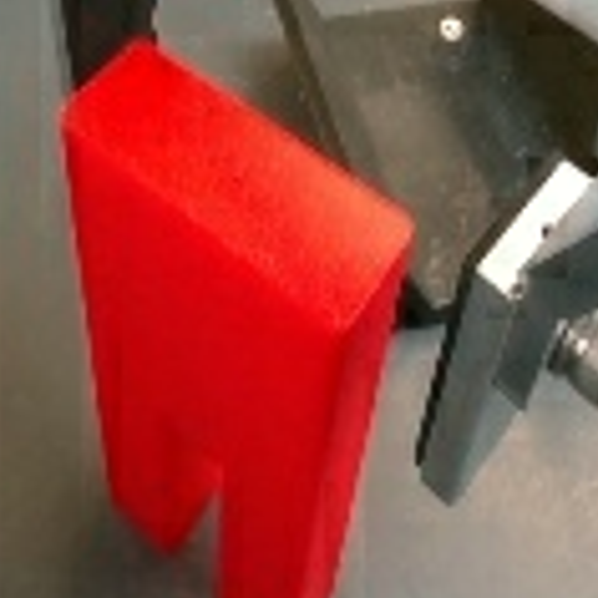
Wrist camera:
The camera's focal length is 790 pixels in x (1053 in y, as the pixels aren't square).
[request] checking depth order, the spot at pixel 114,129 or the spot at pixel 570,58 nearer the camera?
[reply] the spot at pixel 114,129
[request] What's the depth of the spot at pixel 357,347 in this frame? I need it in mm. Roughly is fine.
[reply] about 133 mm
[request] Any idea how far the spot at pixel 347,53 is from the spot at pixel 504,382? I need it in mm. Roughly is fine.
[reply] about 214 mm
[request] Give me the range from the camera to the spot at pixel 504,382. I need it in mm. Roughly is fine.
[reply] about 125 mm
[request] Please compute the straight-line distance between the spot at pixel 570,58 and the spot at pixel 83,169. I need it in mm. Roughly is fine.
[reply] about 208 mm
[request] The spot at pixel 347,53: less than 800 mm from camera?
[reply] yes
[request] Need depth of the spot at pixel 590,48 from the camera. I need it in mm. Roughly is fine.
[reply] about 287 mm
[request] Find the distance between the spot at pixel 114,129 and the spot at pixel 590,48. I need it in mm. Roughly is fine.
[reply] about 201 mm
